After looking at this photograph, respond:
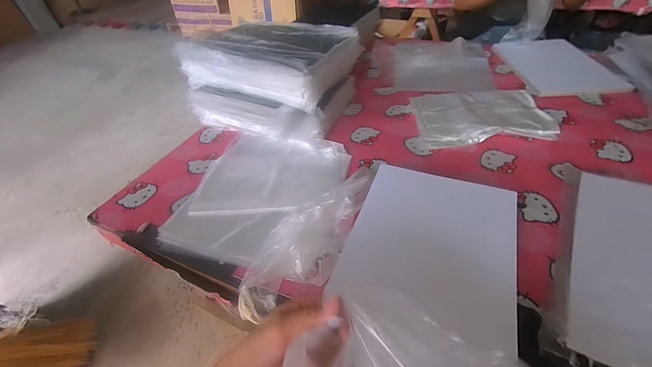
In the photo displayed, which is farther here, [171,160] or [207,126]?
[207,126]

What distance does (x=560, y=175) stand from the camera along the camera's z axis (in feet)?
2.118

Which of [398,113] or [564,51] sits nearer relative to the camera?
[398,113]

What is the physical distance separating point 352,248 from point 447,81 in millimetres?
780

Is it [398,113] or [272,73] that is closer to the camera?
[272,73]

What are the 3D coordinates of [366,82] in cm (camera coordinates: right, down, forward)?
(14.3, -35.5, 105.7)

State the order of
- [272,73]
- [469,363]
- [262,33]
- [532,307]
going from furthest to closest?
[262,33] → [272,73] → [532,307] → [469,363]

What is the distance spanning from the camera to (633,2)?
1670 mm

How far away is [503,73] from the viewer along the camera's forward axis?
103.6 cm

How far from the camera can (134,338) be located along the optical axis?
139.8 cm

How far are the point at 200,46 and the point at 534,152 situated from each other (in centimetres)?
87.1

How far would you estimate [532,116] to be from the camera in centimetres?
78.5

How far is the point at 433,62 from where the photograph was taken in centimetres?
112.4

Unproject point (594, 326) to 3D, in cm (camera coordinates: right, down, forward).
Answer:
(37.4, 20.0, 41.8)

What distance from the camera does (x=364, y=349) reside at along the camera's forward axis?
0.827 ft

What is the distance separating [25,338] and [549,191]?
5.293ft

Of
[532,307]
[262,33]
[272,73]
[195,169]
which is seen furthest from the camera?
[262,33]

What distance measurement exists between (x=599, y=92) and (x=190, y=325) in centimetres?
178.3

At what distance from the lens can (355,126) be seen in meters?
0.868

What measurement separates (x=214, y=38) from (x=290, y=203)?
0.550 meters

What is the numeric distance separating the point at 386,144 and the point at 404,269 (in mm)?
396

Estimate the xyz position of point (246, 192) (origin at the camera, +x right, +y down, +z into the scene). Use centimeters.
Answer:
(-17.9, 2.1, 67.6)

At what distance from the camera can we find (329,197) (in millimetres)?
578
